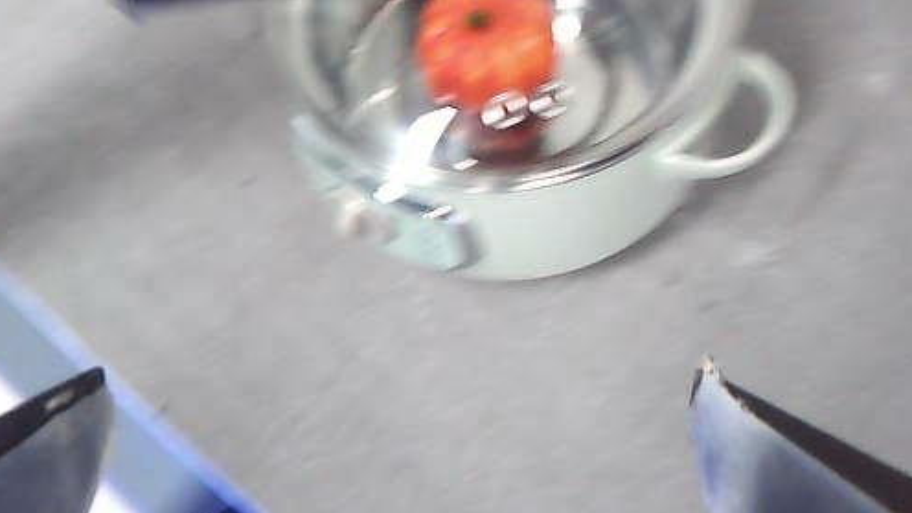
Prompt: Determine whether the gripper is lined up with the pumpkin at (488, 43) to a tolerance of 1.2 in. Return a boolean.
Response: False

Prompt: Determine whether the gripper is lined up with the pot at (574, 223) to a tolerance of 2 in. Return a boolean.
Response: False

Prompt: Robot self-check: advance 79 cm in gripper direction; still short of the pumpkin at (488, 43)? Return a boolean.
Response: False

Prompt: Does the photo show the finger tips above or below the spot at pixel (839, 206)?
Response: Below.

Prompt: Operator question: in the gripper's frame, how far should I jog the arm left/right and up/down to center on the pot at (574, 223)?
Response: Right: 8.6 cm, down: 7.4 cm.

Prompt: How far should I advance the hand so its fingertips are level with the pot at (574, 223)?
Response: ~27.2 cm.

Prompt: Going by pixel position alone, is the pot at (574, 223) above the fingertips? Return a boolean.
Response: True.

